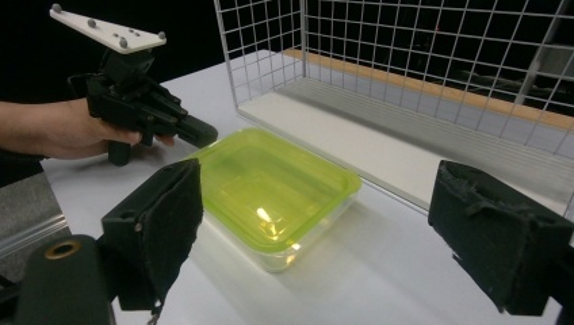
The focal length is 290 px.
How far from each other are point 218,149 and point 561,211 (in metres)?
0.317

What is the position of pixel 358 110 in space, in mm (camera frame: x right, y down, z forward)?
(103, -75, 418)

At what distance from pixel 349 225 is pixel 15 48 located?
1.123 metres

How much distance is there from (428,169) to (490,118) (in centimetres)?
16.4

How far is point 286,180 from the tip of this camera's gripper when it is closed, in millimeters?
203

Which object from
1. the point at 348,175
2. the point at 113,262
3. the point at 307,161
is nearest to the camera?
the point at 113,262

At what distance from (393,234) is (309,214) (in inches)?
3.05

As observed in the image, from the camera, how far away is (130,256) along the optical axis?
6.4cm

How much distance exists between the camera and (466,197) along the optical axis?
7.6cm

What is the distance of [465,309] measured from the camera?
0.207 metres

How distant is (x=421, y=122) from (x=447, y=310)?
0.790 feet

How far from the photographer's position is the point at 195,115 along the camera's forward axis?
1.546 feet

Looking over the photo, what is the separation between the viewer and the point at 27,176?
131.8cm

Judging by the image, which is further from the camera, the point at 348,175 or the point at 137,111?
the point at 137,111

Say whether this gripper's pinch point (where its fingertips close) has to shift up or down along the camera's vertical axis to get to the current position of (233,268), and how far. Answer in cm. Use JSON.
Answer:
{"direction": "down", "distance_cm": 8.0}

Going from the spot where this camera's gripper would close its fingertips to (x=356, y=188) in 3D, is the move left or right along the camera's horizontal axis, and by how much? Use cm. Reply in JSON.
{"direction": "right", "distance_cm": 5.2}

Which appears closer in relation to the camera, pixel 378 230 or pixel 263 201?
pixel 378 230

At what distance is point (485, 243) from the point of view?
7.1cm

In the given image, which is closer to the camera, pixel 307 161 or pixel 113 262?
pixel 113 262

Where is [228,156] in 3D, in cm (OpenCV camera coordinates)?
(-6.2, -0.7, 31.9)

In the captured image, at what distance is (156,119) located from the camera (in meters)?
0.305

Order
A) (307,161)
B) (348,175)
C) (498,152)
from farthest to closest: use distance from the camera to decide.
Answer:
1. (498,152)
2. (307,161)
3. (348,175)

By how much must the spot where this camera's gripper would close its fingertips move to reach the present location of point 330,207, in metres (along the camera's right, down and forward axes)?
(0.027, 0.027, 0.120)

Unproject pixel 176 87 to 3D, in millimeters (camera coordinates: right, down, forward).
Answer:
(-211, -147, 567)

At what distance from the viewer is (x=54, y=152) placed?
0.345 meters

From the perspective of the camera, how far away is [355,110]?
418 mm

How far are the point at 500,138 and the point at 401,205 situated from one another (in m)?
0.159
